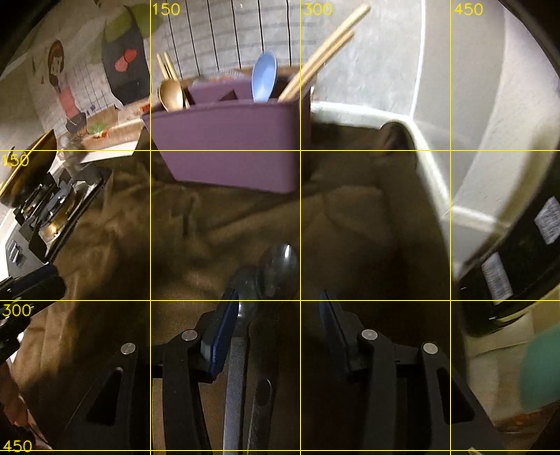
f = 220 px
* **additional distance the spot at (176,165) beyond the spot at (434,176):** 2.8 inches
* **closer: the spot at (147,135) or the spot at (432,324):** the spot at (432,324)
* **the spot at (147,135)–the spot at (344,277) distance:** 16.7 inches
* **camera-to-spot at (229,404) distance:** 4.3 inches
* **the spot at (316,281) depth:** 6.5 inches
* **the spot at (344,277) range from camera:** 6.5 inches
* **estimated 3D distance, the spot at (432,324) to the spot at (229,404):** 5.6 inches
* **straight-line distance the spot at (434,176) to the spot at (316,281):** 6.2 inches
